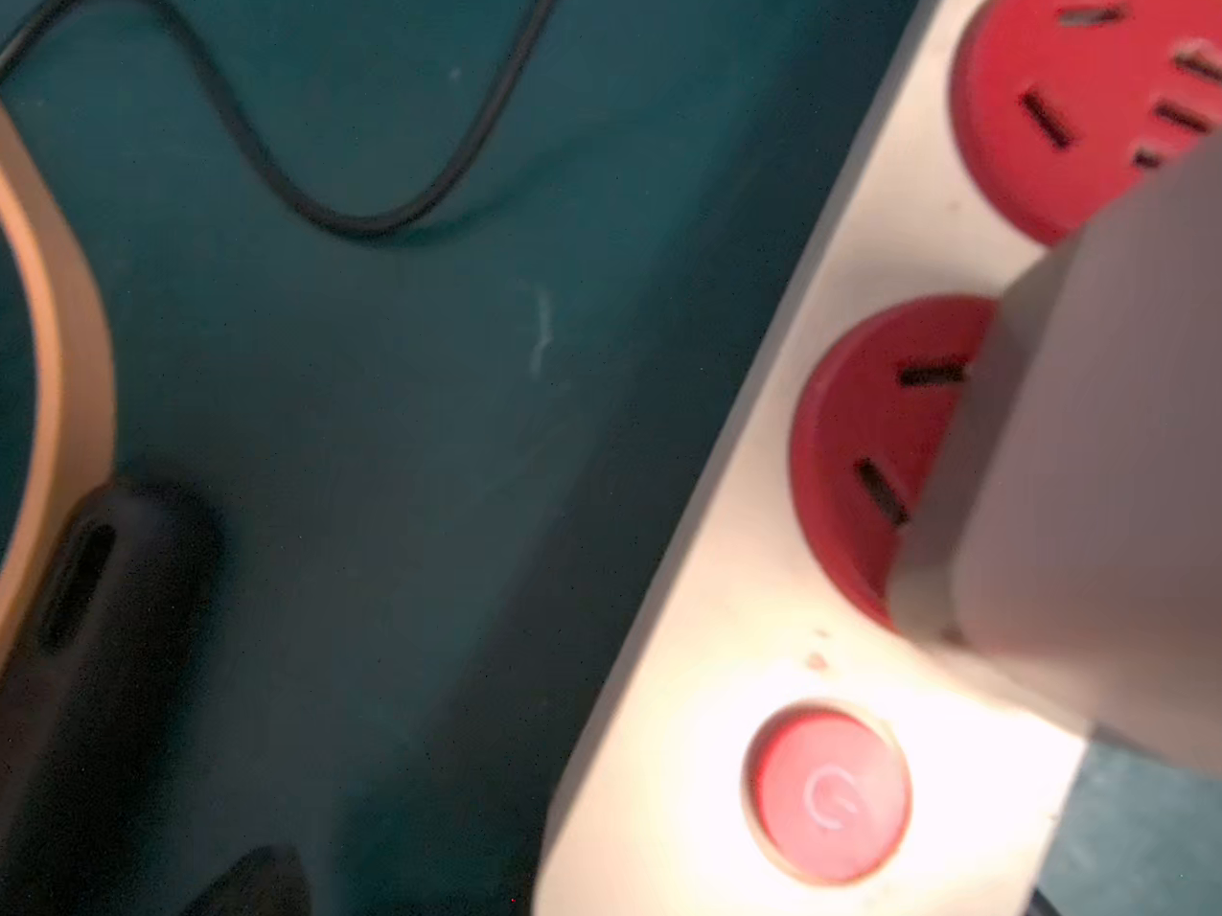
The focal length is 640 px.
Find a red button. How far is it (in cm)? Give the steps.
Location: (828, 785)
Opposite edges: (763, 828), (901, 759)
Apparent size = sqrt((901 - 763)^2 + (828 - 759)^2) = 154 px
Physical size: about 1.6 cm
Distance from the camera = focal length * physical size / apparent size = 640 * 1.6 / 154 = 6.6 cm
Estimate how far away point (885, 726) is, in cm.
6.9
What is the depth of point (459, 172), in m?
0.113
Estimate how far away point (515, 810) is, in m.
0.102
